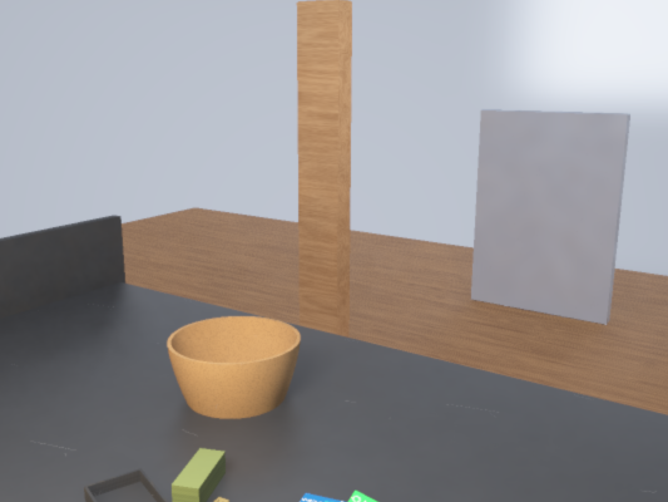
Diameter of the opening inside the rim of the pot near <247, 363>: 153 millimetres
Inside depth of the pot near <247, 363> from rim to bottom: 75 millimetres
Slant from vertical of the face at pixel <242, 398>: 16 deg
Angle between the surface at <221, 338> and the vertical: 12 deg
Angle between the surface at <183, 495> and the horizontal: 90 deg
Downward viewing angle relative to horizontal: 14 deg
